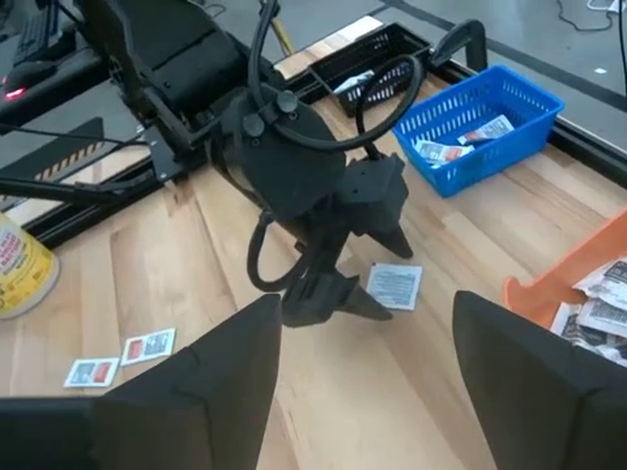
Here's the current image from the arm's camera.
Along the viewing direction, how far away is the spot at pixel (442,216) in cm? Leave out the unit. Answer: 44.2
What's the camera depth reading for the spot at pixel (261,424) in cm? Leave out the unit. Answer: 8.5
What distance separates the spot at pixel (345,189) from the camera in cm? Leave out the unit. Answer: 32.5
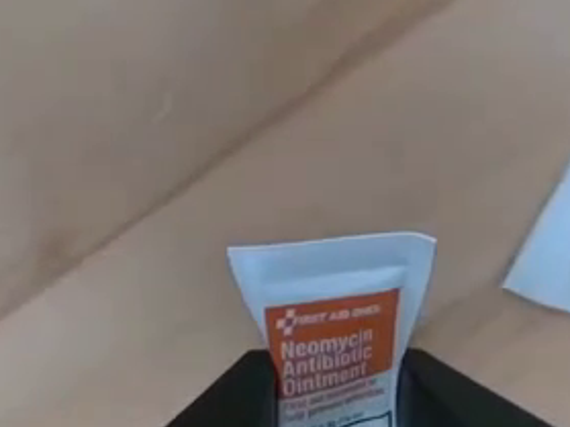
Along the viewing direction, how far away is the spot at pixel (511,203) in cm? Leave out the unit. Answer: 11.6
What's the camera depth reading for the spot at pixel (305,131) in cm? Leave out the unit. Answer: 11.1
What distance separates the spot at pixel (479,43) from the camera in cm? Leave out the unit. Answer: 10.8
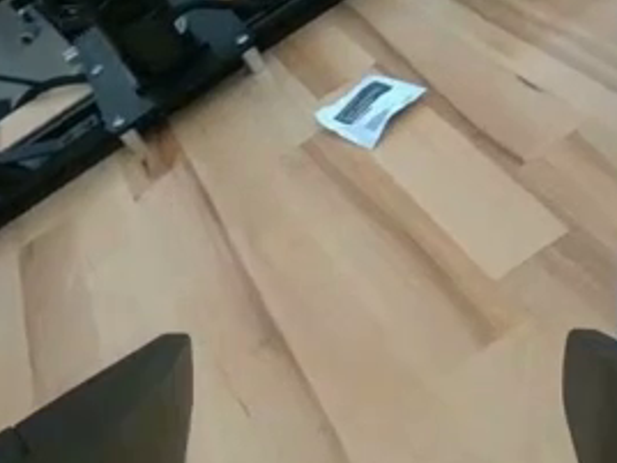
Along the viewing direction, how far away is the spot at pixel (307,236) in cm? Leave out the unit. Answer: 40.2
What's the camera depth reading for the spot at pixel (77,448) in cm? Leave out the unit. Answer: 6.8
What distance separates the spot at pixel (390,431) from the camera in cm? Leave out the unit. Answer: 29.9
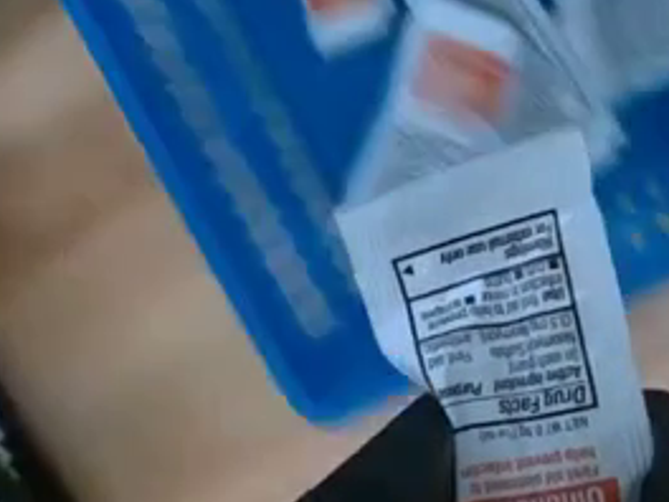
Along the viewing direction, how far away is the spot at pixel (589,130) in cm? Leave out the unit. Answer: 19.2
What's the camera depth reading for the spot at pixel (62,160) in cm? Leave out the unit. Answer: 24.9
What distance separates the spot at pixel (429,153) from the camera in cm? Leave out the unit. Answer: 20.0
